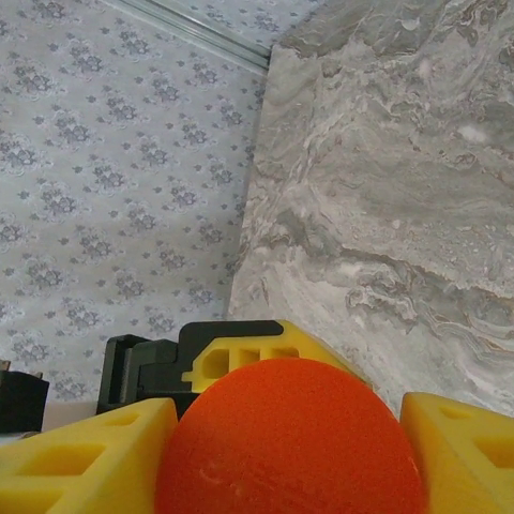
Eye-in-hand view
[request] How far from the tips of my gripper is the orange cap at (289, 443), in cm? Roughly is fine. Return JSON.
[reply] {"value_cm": 2}
